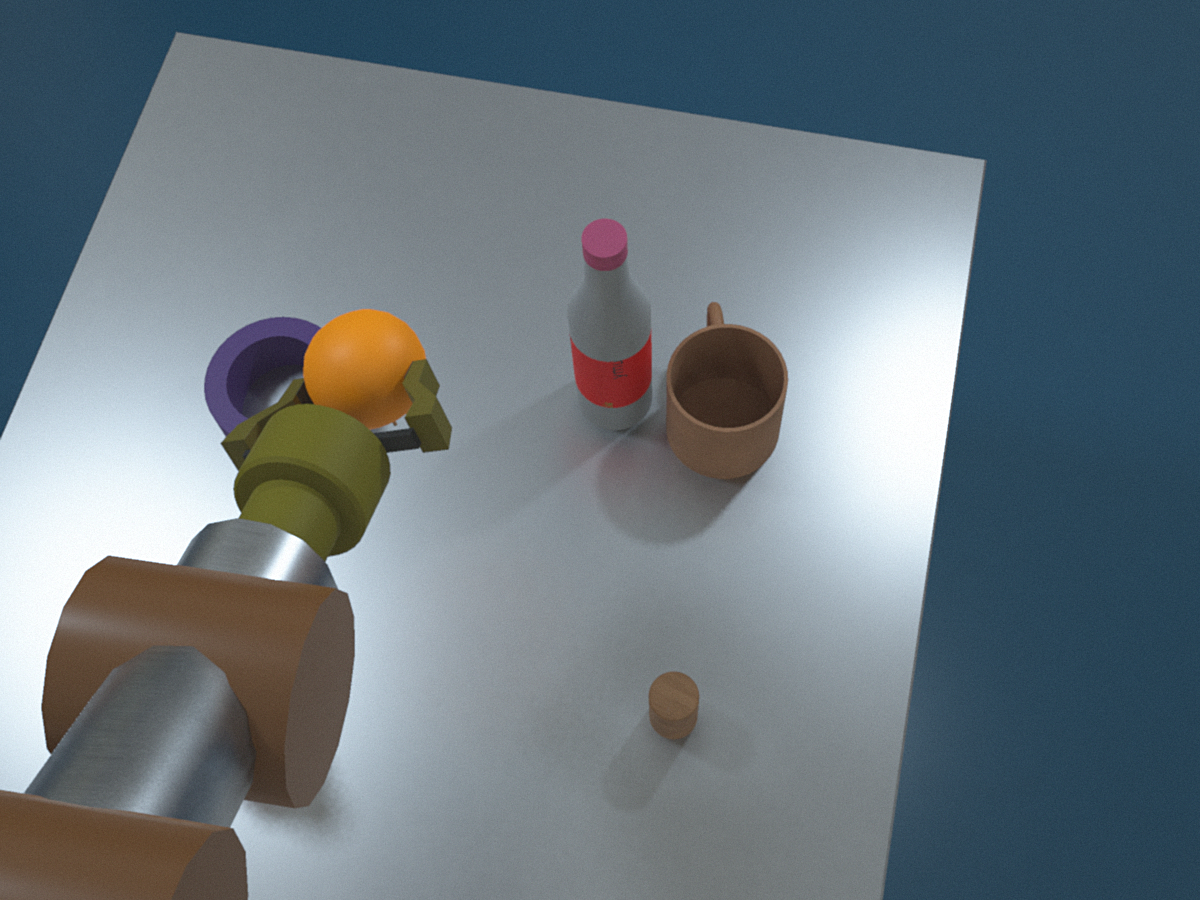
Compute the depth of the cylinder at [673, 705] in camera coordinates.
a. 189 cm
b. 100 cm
b
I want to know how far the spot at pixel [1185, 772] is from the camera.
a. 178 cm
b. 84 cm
a
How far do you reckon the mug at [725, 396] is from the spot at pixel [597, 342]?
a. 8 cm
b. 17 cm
b
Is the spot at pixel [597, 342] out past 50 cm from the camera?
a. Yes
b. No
a
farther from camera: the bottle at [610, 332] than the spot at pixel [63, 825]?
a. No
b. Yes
b
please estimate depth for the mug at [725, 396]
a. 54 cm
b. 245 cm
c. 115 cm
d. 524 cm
c
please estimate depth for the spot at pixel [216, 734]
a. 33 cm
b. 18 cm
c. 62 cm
c
